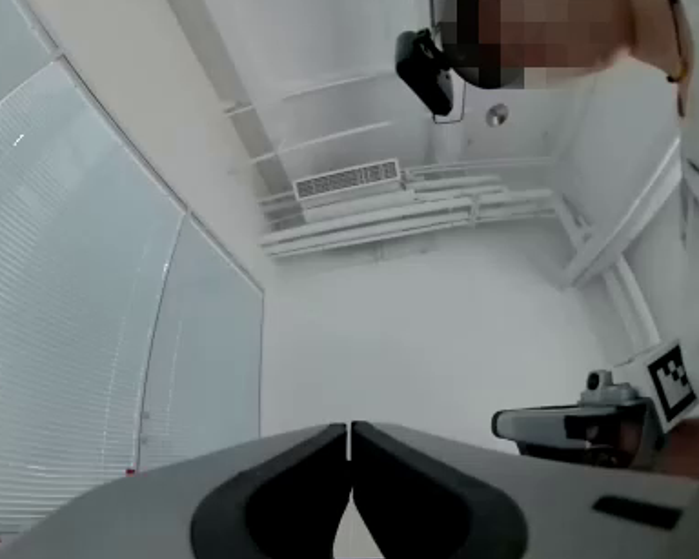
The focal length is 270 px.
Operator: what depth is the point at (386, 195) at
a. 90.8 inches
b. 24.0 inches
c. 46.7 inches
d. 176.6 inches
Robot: a
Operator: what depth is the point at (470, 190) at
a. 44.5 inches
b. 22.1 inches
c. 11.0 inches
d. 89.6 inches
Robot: d
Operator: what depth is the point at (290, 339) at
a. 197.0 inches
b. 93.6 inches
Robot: b
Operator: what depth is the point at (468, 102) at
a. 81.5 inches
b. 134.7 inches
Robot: a
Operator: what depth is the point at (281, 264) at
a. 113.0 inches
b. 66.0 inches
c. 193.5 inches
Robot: a
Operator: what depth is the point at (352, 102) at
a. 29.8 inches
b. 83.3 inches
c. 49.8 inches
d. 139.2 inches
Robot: b
